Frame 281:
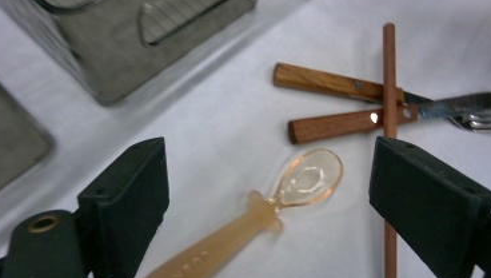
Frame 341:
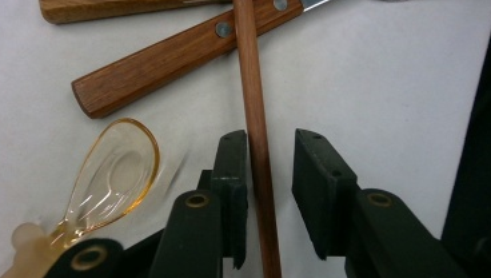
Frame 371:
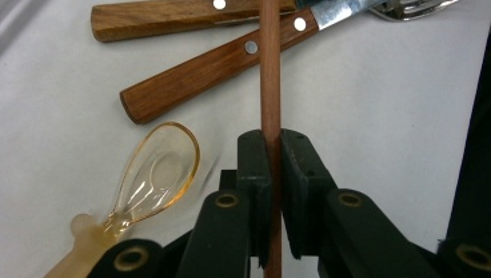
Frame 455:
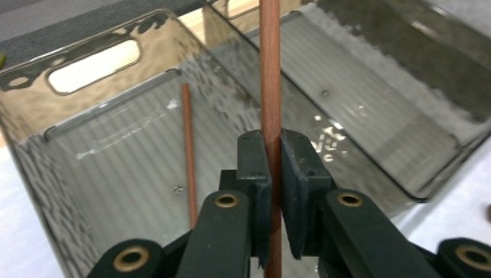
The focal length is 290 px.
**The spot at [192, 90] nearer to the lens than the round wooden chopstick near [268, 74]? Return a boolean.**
false

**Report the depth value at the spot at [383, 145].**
290 millimetres

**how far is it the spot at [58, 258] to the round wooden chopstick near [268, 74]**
145 millimetres

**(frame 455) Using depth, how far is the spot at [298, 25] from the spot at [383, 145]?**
189 millimetres

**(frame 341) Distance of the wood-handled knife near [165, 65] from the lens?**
112 millimetres

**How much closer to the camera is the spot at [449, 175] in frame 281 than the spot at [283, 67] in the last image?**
263 millimetres

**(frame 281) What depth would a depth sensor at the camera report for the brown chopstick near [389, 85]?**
204 millimetres

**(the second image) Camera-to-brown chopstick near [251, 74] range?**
111 millimetres

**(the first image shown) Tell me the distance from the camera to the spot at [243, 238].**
158 millimetres

